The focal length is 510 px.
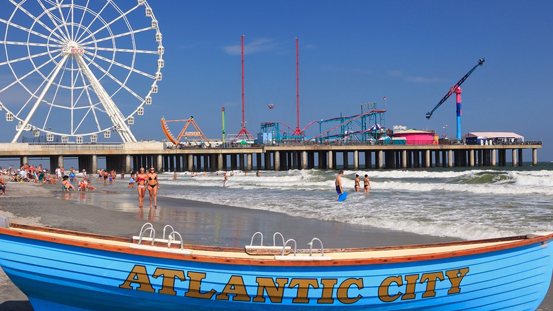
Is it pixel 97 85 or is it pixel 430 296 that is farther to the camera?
pixel 97 85

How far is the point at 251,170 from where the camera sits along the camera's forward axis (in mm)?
61921

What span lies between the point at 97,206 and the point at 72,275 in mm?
13849

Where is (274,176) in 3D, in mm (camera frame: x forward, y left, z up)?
(46771, 178, -1937)

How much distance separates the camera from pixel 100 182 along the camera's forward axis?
4019cm

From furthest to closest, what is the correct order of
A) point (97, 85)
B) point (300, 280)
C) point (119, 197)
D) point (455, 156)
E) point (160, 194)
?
point (455, 156), point (97, 85), point (160, 194), point (119, 197), point (300, 280)

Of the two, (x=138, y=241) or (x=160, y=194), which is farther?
(x=160, y=194)

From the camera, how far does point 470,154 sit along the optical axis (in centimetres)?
7341

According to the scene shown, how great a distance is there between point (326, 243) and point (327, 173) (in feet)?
131

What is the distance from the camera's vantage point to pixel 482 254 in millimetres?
4475

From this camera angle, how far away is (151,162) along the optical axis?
6343 cm

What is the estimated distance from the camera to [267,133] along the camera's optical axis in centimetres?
7172

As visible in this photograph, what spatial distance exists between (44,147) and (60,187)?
23.0 m

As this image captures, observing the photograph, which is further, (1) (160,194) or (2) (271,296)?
(1) (160,194)

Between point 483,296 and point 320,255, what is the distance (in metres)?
1.52

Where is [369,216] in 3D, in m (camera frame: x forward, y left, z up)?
(14.32, -2.61, -1.70)

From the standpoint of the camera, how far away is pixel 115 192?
2663 cm

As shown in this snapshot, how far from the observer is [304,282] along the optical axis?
14.3 ft

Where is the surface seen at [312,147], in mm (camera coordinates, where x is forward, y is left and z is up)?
(63038, -4393, 953)

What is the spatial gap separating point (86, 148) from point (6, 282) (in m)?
50.3

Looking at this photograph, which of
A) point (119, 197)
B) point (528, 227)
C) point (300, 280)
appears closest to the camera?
point (300, 280)

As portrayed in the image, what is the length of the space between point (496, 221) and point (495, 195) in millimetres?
10099

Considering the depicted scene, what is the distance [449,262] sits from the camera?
4454 mm
